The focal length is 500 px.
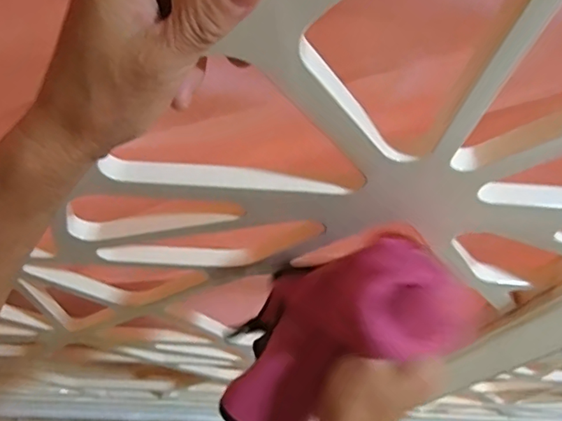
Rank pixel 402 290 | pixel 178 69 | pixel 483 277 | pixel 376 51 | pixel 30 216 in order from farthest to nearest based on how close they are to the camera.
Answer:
pixel 483 277
pixel 402 290
pixel 376 51
pixel 30 216
pixel 178 69

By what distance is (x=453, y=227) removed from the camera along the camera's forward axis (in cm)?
36.2

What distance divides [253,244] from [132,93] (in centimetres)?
26.1

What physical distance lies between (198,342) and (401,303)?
456 millimetres

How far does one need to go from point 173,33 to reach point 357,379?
226 millimetres

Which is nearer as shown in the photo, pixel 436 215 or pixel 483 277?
pixel 436 215

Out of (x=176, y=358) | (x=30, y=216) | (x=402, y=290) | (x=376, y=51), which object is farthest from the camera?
(x=176, y=358)

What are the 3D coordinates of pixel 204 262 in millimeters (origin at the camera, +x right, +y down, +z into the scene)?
(-66, 44, 429)

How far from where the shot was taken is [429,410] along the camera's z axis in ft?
3.730

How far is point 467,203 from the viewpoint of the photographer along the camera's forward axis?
0.326m

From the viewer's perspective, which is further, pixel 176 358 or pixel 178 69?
pixel 176 358

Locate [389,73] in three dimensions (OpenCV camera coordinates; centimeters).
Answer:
(5.7, -7.3, 26.6)

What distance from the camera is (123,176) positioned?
0.308 m

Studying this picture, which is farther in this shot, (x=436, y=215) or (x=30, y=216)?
(x=436, y=215)

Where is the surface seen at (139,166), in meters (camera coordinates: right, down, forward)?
(-0.090, -0.028, 0.310)

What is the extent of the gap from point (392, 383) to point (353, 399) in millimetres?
25

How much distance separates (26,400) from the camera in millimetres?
1030

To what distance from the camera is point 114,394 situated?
1.041 meters

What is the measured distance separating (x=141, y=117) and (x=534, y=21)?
0.527 ft

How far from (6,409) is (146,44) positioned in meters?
1.099

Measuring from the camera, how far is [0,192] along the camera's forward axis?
0.205 metres

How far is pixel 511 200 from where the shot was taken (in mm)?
324

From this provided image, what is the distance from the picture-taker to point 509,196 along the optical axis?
1.067 feet
